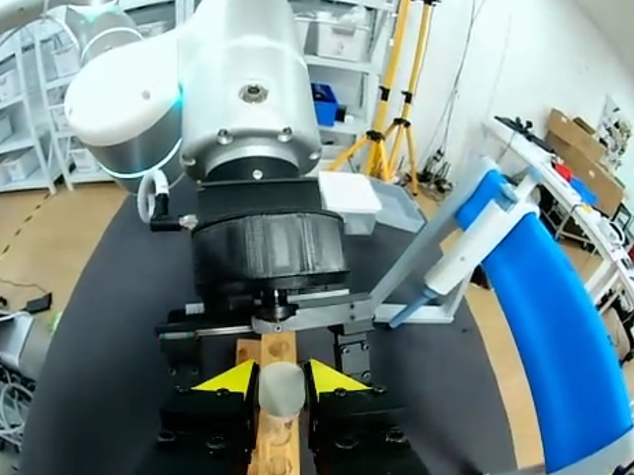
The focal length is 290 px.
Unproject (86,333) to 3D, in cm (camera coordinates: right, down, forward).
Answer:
(-33.5, 13.7, 30.7)

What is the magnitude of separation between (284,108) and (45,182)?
275.0 cm

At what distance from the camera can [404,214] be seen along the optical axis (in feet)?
1.97

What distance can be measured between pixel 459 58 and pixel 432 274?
2.47 m

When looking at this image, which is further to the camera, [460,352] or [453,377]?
[460,352]

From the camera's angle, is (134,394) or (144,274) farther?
(144,274)

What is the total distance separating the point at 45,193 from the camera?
1682mm

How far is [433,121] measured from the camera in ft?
7.36

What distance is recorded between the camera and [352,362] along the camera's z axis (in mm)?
173

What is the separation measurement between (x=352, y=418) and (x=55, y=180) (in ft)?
9.88

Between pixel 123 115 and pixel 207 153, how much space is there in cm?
8.4

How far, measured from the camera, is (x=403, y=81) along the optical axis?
196.5 centimetres

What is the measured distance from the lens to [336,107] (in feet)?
5.20

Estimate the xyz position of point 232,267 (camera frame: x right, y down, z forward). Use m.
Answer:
(-0.029, 0.010, 0.095)

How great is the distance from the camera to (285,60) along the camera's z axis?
0.17m

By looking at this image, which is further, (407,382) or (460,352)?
(460,352)

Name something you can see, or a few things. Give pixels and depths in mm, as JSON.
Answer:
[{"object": "pipette", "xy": [456, 253], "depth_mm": 228}]

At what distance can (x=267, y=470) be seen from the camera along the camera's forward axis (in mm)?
179
